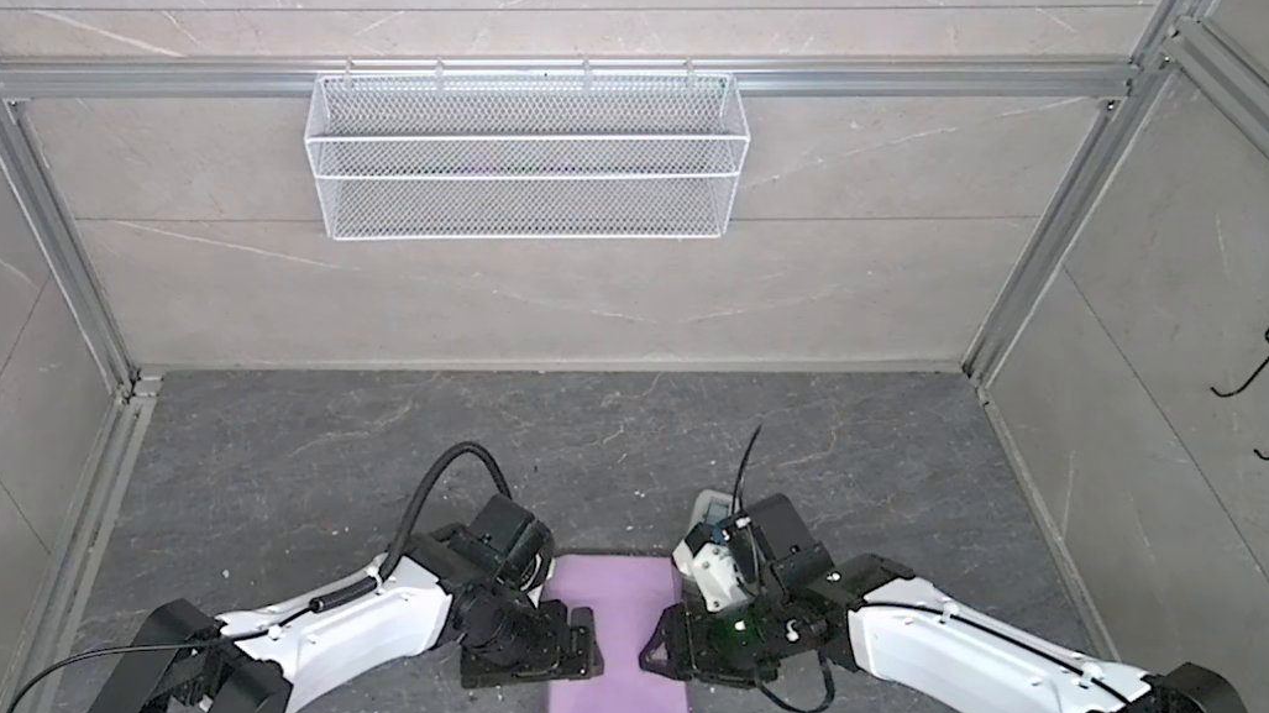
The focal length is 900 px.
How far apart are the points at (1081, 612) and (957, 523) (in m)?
0.169
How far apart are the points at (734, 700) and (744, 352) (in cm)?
51.1
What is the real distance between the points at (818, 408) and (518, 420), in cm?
39.8
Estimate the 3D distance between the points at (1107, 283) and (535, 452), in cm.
68.8
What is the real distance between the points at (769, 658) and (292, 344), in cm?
77.8
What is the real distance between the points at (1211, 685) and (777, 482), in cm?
64.7
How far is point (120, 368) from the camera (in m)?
1.234
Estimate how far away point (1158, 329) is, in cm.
95.2
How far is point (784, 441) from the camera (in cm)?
115.6
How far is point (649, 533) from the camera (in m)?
1.064
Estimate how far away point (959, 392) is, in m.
1.256
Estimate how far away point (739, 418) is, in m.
1.182
